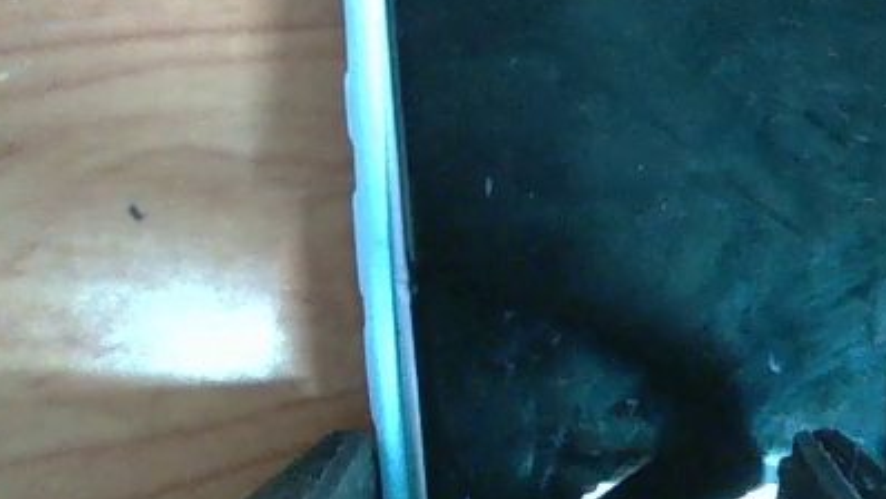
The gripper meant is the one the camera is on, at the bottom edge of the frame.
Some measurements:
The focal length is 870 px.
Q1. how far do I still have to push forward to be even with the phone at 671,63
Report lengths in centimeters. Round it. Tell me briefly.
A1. 2 cm along the approach axis.

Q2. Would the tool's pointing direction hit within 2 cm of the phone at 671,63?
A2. No.

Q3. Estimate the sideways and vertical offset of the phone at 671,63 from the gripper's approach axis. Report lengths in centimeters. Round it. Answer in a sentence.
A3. It's 1 cm to the right and 4 cm up.

